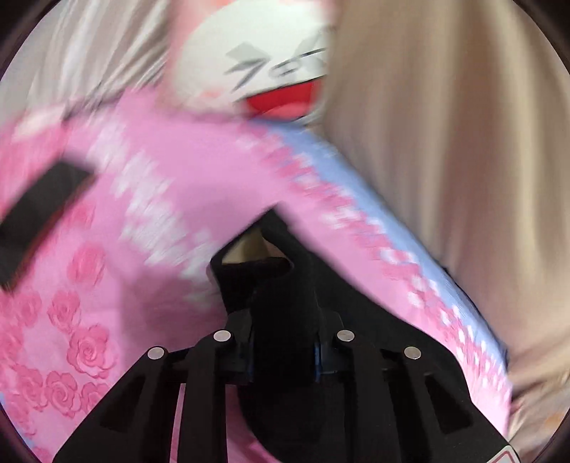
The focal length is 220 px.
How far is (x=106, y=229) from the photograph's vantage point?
0.154 m

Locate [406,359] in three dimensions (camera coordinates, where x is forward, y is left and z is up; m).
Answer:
(0.062, -0.043, -0.044)

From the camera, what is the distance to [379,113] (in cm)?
38.0

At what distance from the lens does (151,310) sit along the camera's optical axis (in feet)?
0.463

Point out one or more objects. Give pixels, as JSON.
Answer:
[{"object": "black phone", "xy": [39, 217]}, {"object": "pants", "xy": [281, 303]}]

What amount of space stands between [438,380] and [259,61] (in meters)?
0.450

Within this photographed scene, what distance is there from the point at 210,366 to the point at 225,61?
41.2cm

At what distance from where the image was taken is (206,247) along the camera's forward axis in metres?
0.205

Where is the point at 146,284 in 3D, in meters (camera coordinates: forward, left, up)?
(0.151, 0.116, -0.039)

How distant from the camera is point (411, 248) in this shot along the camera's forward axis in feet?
1.468

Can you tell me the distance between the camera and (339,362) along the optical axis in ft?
0.232

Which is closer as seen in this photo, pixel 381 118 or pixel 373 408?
pixel 373 408

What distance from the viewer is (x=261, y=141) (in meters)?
0.406

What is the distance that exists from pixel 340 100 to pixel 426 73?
217mm

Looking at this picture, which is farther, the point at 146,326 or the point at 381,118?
the point at 381,118

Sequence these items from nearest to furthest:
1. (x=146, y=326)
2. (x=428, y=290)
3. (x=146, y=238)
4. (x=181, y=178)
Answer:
(x=146, y=326) < (x=146, y=238) < (x=181, y=178) < (x=428, y=290)

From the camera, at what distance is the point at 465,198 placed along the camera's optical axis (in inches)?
12.87

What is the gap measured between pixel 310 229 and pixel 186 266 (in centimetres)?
18.0
